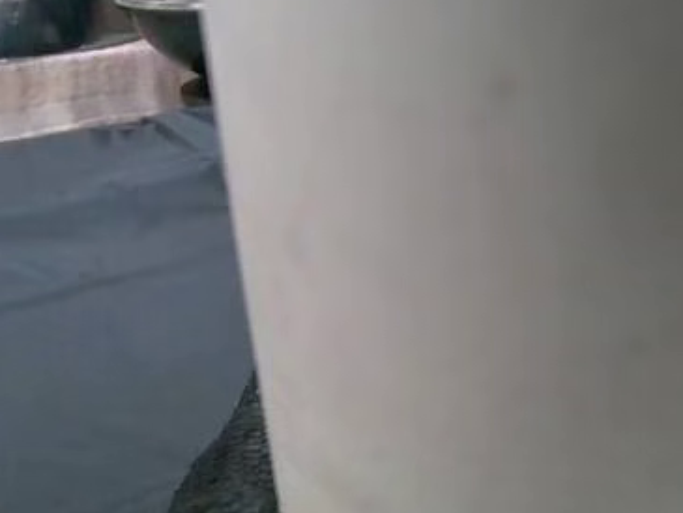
(1) the depth at the leg at <588, 206>, in cm? Reply in plain English.
Solution: I'd estimate 4.1 cm.
(2) Estimate how far the leg at <588, 206> lies from pixel <92, 457> in the physical scene. (Unit: cm) Reply in plain English.
Solution: Around 33.6 cm, point to point.
(3) Find the depth of pixel <103, 216>. (Unit: cm) Reply in plain English.
Solution: Around 57.9 cm.
